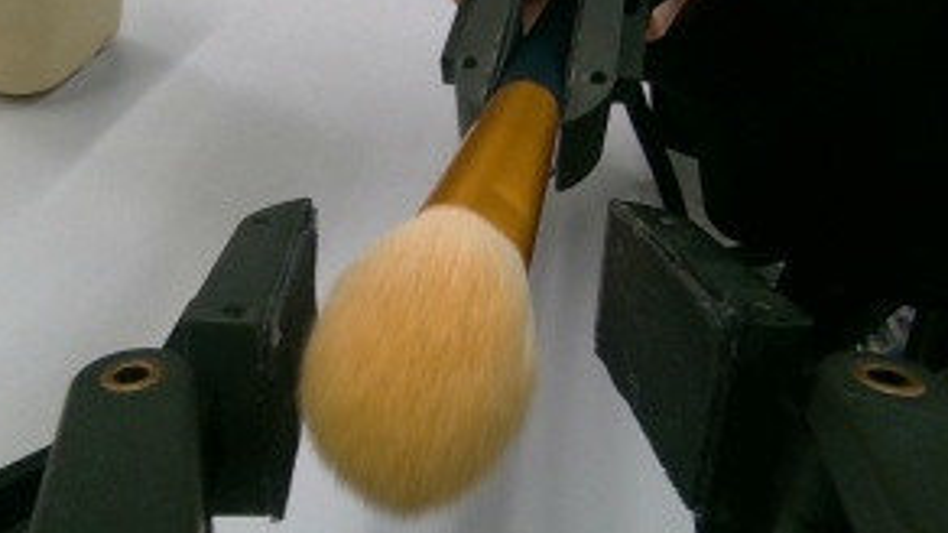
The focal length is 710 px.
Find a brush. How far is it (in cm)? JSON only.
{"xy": [420, 352], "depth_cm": 6.4}
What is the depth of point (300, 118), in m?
0.34
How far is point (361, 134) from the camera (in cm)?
34.1
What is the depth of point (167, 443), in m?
0.06
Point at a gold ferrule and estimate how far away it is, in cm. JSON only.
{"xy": [491, 183], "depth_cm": 9.0}
